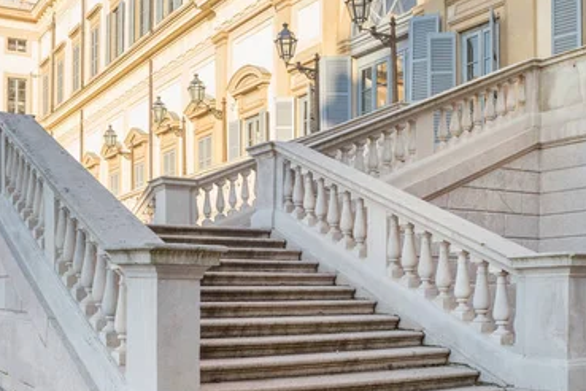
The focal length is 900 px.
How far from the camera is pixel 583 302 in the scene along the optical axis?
21.1 ft

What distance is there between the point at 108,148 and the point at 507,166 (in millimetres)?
22136

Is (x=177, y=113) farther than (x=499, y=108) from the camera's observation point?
Yes

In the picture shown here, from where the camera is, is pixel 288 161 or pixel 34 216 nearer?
pixel 34 216

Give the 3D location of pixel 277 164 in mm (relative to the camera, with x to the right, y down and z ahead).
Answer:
(-175, -342, 9950)

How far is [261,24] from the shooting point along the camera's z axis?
72.3 ft

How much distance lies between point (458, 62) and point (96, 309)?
10.4m

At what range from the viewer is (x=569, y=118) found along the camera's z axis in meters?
10.5

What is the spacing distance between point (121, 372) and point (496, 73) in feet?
22.7

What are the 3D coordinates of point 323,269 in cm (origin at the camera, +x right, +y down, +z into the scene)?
(29, 71, 879)

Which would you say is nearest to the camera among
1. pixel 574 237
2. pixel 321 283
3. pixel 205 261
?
pixel 205 261

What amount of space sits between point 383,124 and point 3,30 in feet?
116

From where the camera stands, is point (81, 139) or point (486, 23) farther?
point (81, 139)

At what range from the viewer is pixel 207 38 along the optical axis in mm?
24901

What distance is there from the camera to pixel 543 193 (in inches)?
430

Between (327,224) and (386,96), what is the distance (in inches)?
336

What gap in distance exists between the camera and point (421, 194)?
1005cm

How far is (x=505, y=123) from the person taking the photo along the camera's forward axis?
1094cm

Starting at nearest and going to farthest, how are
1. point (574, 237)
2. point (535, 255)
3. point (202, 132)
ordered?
point (535, 255), point (574, 237), point (202, 132)

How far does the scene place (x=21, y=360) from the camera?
714cm

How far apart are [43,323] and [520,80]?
681cm

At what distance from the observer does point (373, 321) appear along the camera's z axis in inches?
299

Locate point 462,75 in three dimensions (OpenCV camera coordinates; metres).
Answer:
(2.87, -2.03, 15.18)
